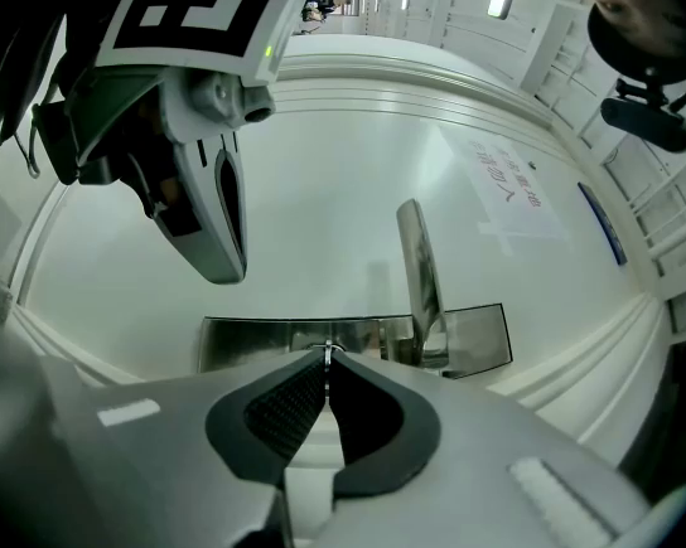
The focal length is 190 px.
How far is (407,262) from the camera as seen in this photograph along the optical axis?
0.486 ft

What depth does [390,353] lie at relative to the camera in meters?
0.168

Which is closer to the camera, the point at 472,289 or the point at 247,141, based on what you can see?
the point at 472,289

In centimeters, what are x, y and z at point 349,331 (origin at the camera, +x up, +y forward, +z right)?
(-5.4, 17.6, 0.7)

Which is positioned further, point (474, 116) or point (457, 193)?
point (474, 116)

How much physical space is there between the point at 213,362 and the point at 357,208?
0.234m

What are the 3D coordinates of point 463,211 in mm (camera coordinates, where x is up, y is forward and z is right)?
(88, 241, 174)

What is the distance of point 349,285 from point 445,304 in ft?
0.344

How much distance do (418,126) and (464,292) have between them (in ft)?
1.176

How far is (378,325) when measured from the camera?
0.179 m

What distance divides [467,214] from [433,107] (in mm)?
397

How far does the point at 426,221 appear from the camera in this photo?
0.754 feet

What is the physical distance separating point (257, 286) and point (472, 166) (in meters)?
0.401

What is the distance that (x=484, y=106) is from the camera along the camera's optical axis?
0.445 meters

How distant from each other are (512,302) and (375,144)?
0.321m

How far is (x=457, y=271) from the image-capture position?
0.206 metres

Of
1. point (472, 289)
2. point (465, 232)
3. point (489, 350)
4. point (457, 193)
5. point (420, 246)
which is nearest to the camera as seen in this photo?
point (420, 246)

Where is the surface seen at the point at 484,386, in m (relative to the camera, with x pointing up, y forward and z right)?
(-0.117, 0.156, 0.144)

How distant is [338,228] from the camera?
0.219 meters

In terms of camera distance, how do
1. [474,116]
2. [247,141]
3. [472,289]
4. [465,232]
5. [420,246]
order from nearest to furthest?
[420,246] < [472,289] < [465,232] < [247,141] < [474,116]

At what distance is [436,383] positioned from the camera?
0.077 m

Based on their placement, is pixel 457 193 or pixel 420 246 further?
pixel 457 193

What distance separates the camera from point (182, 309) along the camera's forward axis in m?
0.173
